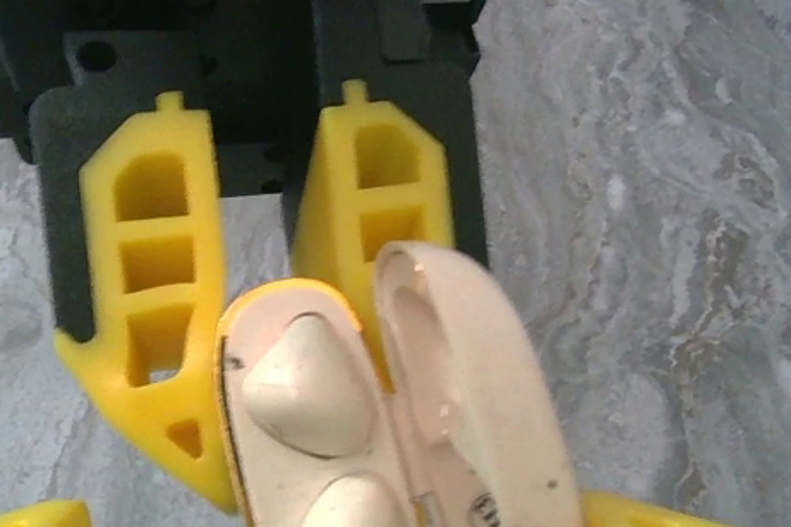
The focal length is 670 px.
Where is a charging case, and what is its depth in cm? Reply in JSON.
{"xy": [342, 462], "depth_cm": 8.4}
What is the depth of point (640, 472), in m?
0.342
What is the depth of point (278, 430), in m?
0.082
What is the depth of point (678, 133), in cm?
49.4
